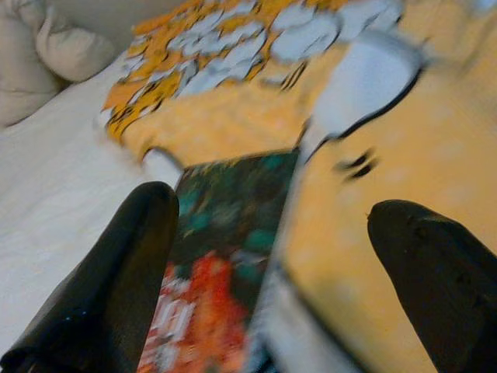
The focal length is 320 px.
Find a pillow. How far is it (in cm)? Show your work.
Location: (74, 52)
Endpoints: (56, 73), (82, 29)
Apparent span = √((82 − 56)² + (73 − 29)²) = 51 px
Actual span ≈ 16.2 cm
Depth = focal length × actual span / apparent span = 320 × 16.2 / 51 = 101.6 cm
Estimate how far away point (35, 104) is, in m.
1.02
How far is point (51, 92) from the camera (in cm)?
105.0
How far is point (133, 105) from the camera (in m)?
0.50
